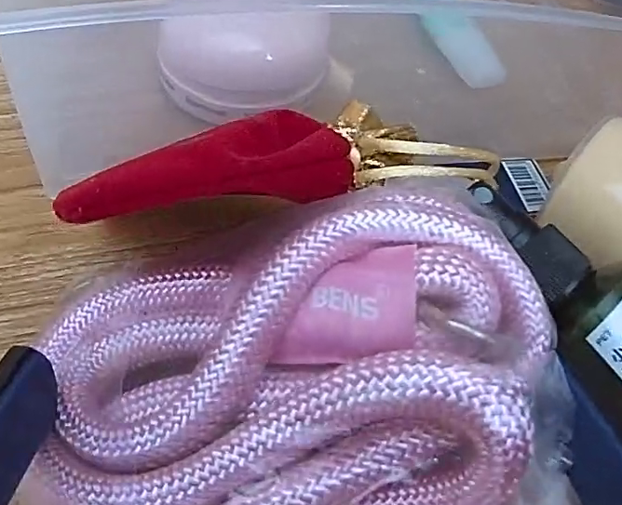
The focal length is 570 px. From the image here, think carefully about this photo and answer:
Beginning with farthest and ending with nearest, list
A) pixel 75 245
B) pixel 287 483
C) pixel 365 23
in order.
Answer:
pixel 75 245, pixel 365 23, pixel 287 483

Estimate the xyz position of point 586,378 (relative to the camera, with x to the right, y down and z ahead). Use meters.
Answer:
(0.048, 0.023, 0.090)

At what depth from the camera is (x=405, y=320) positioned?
100 mm

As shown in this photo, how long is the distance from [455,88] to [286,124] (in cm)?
7.0

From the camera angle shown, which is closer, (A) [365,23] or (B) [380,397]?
(B) [380,397]

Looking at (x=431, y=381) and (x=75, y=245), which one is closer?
(x=431, y=381)

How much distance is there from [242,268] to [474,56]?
0.099 meters

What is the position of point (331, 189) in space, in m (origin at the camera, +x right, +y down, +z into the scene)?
(0.005, -0.014, 0.131)

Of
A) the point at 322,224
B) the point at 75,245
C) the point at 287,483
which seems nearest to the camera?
the point at 287,483

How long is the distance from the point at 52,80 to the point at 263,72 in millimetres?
56

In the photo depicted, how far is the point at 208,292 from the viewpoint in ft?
0.351

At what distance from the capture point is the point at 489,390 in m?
0.086

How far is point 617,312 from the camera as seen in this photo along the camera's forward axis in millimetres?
110

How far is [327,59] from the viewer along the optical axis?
0.146 meters

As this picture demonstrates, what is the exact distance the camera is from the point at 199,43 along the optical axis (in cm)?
13.1

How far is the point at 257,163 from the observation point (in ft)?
0.376

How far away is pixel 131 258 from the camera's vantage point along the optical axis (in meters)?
0.166

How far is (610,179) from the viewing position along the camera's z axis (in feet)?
0.500

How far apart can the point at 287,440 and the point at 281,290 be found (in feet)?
0.088

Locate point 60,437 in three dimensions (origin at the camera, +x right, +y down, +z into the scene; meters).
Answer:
(-0.046, 0.036, 0.096)

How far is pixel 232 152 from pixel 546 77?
11.9 centimetres

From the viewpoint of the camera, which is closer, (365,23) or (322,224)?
(322,224)

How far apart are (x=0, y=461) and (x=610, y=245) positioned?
0.525ft
